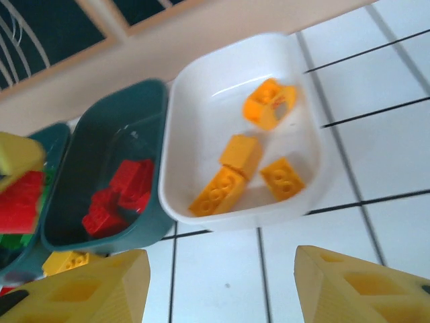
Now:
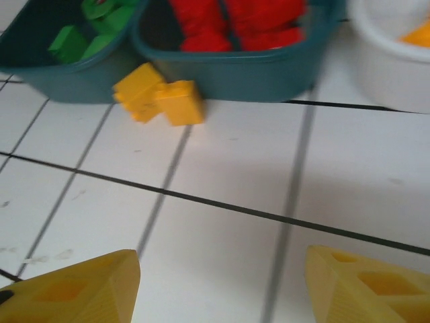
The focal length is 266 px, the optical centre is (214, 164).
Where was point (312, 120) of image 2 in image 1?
[175, 250]
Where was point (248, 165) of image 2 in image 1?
hidden
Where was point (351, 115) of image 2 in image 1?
[197, 240]
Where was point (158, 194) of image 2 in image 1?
out of view
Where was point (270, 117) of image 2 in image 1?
[150, 255]
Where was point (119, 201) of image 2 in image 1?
out of view
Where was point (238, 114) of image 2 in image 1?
hidden
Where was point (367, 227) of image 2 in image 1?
out of view
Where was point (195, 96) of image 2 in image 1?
[95, 260]
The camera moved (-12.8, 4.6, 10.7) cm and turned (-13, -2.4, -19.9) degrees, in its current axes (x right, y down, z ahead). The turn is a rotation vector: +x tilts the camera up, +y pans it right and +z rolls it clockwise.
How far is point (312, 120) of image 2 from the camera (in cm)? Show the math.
In image 1: (175, 250)
Lens distortion: small
Corrected for the turn = (175, 250) rotated by (13, 2.4, 19.9) degrees = (172, 172)
Parallax in x = 172 - 312 = -140 px
Pixels from centre = 172 - 214 = -42 px
Depth = (focal length * move right - pixels from centre * move ahead) / parallax = (266 * (-12.8) - (-42) * 10.7) / (-140) = (-3404.8 - (-449.4)) / (-140) = -2955.4 / (-140) = 21.1 cm
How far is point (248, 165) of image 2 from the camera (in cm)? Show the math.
In image 1: hidden, so can't triangulate
Estimated depth: about 20.7 cm
